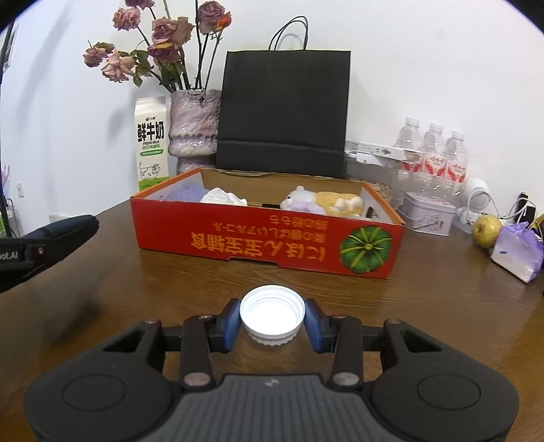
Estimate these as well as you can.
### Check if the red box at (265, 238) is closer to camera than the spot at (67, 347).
nope

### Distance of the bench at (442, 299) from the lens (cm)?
Around 24.3 centimetres.

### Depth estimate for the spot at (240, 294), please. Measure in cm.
Maybe 24.0 centimetres.

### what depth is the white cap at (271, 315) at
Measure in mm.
About 132 millimetres from the camera.

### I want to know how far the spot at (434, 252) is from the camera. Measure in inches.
Close to 13.9 inches.

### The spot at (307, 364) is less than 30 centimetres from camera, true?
yep

